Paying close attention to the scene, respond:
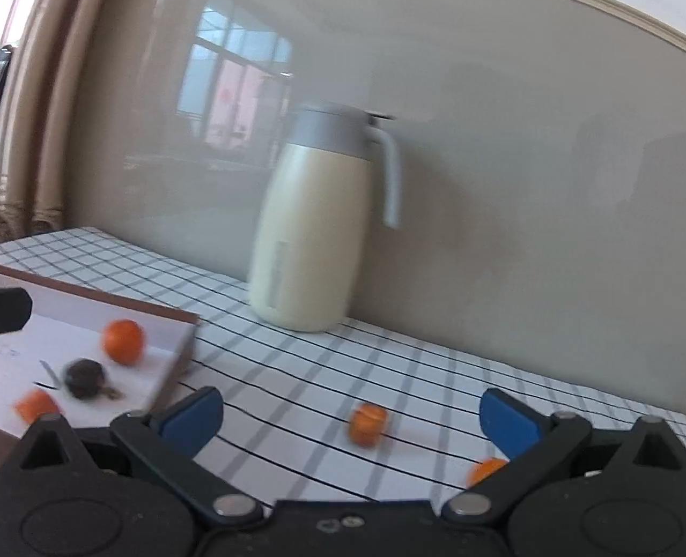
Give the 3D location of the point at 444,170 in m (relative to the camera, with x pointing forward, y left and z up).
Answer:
(0.506, -0.134, 0.144)

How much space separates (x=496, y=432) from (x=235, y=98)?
60.4 centimetres

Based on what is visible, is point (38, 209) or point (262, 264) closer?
point (262, 264)

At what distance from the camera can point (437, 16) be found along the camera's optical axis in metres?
0.464

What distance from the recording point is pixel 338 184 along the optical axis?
1.447 ft

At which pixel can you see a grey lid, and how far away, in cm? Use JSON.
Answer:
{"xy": [328, 130], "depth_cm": 42.8}

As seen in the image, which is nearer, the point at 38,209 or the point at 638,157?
the point at 638,157

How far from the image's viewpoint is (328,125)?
16.82 inches

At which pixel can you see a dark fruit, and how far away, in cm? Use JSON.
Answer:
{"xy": [85, 376], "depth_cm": 25.9}

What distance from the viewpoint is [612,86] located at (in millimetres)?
412

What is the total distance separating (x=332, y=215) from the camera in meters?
0.448

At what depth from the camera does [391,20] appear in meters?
0.483

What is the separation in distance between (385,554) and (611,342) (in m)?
0.579

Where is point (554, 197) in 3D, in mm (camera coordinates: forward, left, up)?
(470, -279, 110)

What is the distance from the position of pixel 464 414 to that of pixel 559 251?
0.865 ft

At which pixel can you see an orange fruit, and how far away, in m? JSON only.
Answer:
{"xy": [122, 341], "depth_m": 0.309}

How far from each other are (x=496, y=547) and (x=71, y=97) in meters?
0.896

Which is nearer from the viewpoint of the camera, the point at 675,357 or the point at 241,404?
the point at 241,404

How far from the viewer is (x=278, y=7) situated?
52.2cm

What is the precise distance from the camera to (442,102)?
0.489m
